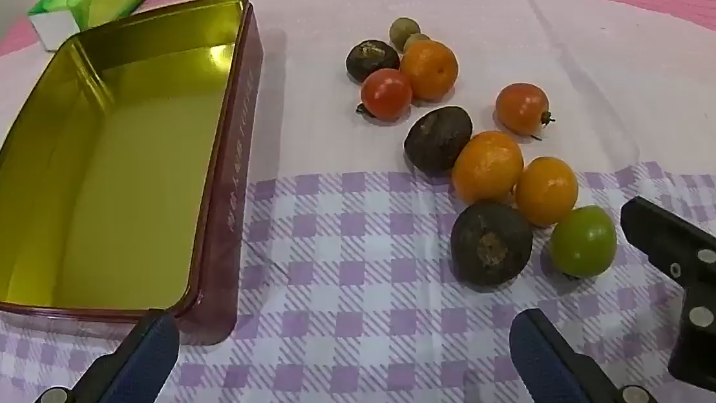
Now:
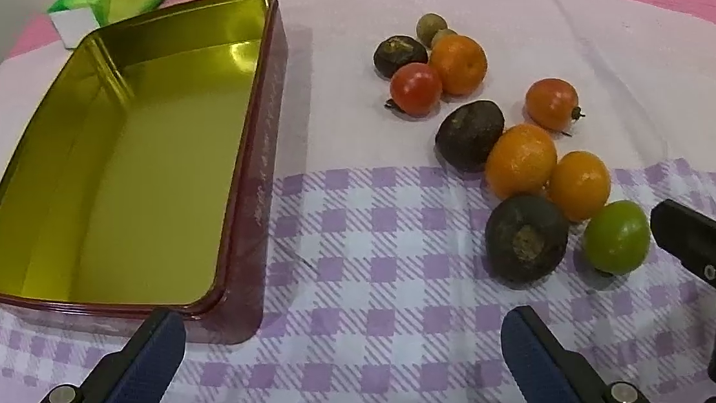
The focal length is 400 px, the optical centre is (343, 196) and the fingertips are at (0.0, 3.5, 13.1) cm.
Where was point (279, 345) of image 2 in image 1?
[252, 347]
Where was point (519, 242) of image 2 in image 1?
[483, 248]
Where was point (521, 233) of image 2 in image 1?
[485, 239]
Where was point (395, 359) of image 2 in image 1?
[363, 360]
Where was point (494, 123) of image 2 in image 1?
[461, 130]
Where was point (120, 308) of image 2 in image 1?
[101, 312]
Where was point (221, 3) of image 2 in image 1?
[198, 7]
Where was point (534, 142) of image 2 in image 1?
[499, 150]
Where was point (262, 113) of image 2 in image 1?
[234, 120]
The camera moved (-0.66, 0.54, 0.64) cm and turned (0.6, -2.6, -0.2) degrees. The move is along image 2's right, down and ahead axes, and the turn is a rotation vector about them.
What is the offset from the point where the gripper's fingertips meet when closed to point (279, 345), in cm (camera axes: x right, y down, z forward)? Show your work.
In image 1: (252, 347)
Lens distortion: small
Corrected for the turn = (252, 347) rotated by (-0.6, 2.6, 0.2) degrees = (270, 350)
Shift in x = 270 - 279 = -9 px, too small to triangulate
Estimated depth ≈ 18.2 cm
Right of the camera ≈ -3.1 cm
Down from the camera ≈ 7.2 cm
From the fingertips = (right, down, depth) - fingertips = (-3.1, 7.2, 18.2) - (0.0, 3.5, 13.1) = (-3.1, 3.7, 5.1) cm
Is that point where the fingertips would close? no
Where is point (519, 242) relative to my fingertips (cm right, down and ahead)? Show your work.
In image 1: (483, 248)
Lens distortion: too large to triangulate
Estimated depth ≈ 17.4 cm
Right of the camera ≈ 8.2 cm
Down from the camera ≈ 2.2 cm
From the fingertips = (right, down, depth) - fingertips = (8.2, 2.2, 17.4) - (0.0, 3.5, 13.1) = (8.2, -1.3, 4.3) cm
Is that point where the fingertips would close? no
